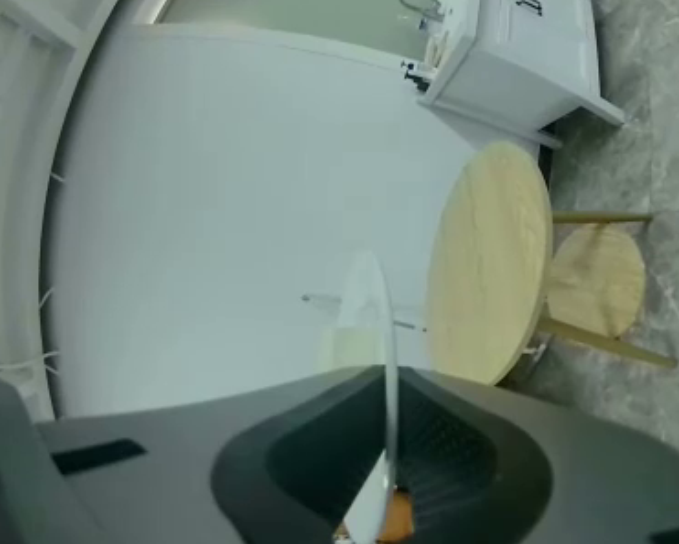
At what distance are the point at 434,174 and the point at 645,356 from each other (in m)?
1.06

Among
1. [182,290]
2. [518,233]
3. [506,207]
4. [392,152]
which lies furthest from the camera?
[182,290]

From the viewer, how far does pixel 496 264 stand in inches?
18.12

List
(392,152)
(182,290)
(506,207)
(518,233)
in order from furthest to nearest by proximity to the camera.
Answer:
(182,290) > (392,152) > (506,207) > (518,233)

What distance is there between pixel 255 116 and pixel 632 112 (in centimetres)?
165.5

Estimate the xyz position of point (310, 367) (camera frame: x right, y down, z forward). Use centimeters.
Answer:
(-14.4, 44.7, 131.3)

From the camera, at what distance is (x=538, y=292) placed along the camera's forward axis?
32.7 cm

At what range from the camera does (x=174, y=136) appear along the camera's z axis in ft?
3.89

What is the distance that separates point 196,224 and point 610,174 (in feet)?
6.00

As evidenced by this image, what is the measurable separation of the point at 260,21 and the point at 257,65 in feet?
1.29

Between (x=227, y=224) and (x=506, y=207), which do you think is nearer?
(x=506, y=207)

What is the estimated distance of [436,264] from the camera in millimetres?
846

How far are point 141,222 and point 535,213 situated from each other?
1.56 metres

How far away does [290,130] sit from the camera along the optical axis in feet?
3.82

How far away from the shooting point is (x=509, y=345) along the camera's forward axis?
0.38 meters

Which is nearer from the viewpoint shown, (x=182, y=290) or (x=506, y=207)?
(x=506, y=207)

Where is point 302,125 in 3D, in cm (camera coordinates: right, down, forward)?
(-18.5, -65.2, 115.9)

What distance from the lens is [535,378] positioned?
1095mm

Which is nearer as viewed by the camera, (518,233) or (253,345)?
(518,233)

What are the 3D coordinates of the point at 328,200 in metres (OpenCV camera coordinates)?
(-0.054, -0.312, 1.202)

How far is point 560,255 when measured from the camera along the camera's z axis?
74.9 centimetres

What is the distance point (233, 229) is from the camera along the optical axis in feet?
4.05

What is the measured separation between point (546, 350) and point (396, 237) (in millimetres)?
894
